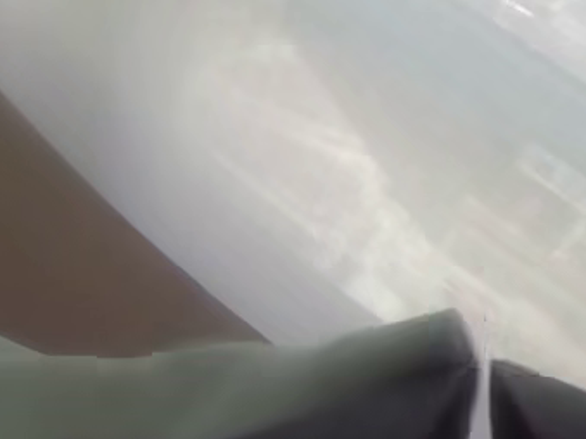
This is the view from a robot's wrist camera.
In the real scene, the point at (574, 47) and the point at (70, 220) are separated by 43.4 cm, point to point.
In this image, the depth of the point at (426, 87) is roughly 51.4 cm.
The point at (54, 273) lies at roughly 43.8 cm from the camera.
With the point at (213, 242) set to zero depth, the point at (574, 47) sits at -34.9 cm.
